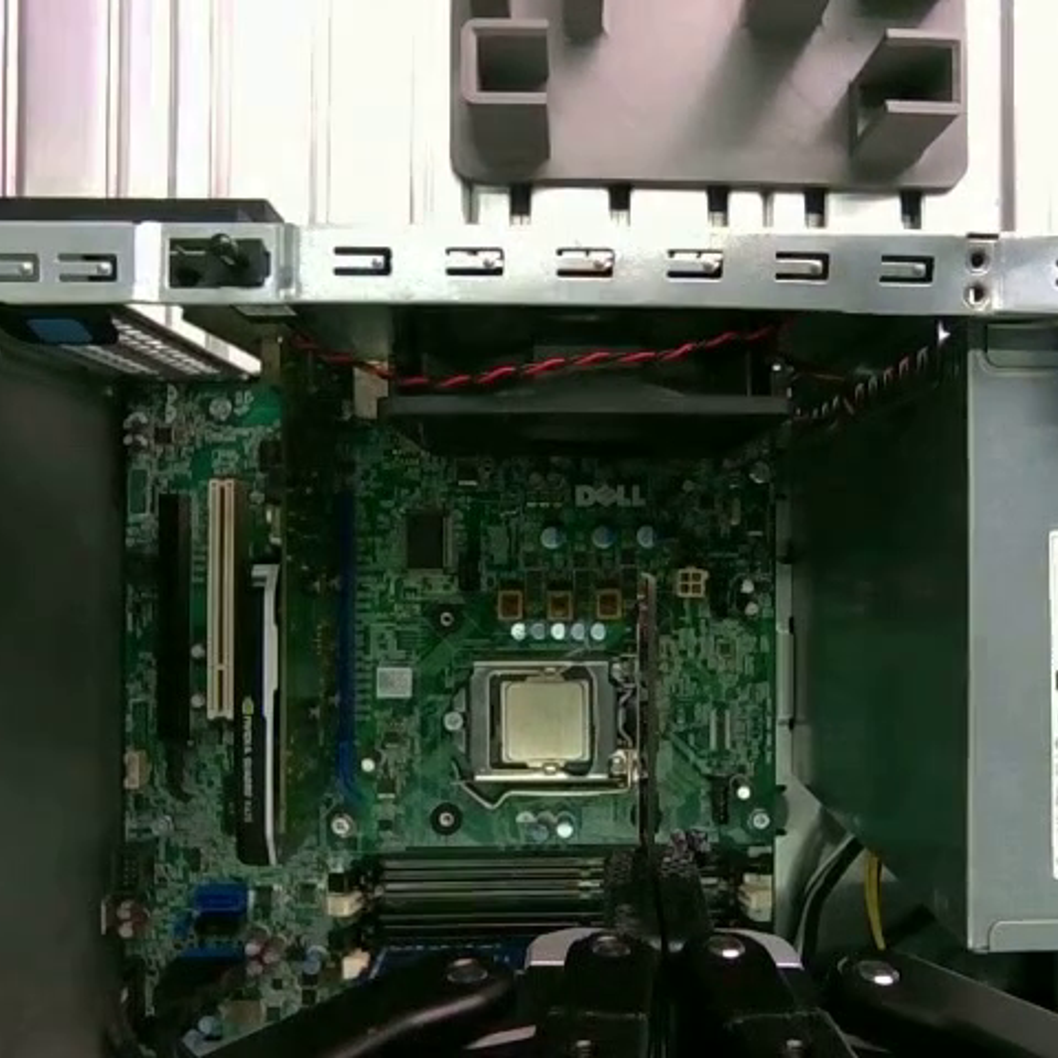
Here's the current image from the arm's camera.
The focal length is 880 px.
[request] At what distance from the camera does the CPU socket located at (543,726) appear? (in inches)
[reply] Its depth is about 12.8 inches.
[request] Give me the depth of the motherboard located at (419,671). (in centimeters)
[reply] Somewhere near 32.8 centimeters.
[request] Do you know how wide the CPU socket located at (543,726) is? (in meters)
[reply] Just about 0.055 meters.
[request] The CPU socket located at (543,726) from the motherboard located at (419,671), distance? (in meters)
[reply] My estimate is 0.051 meters.
